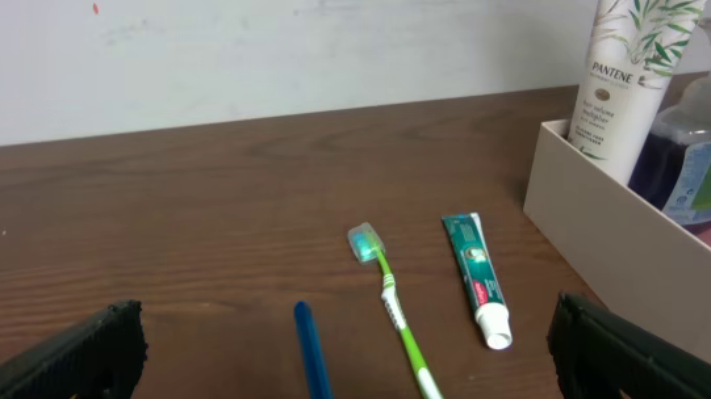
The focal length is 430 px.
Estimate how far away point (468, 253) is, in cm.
33.2
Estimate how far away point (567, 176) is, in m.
0.328
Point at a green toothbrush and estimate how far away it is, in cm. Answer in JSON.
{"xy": [366, 242], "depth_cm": 36.3}
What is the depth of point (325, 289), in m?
0.334
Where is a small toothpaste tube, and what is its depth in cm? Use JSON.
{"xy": [461, 225], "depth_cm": 36.7}
